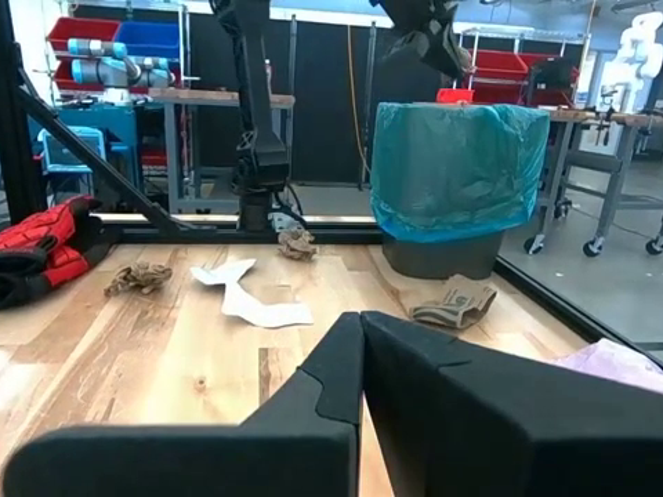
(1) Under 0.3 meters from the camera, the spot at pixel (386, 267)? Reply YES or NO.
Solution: NO
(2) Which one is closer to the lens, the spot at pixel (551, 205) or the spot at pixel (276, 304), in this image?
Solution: the spot at pixel (276, 304)
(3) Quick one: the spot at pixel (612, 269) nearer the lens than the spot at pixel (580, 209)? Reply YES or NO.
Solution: YES
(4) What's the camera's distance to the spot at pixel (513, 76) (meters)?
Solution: 4.61 meters
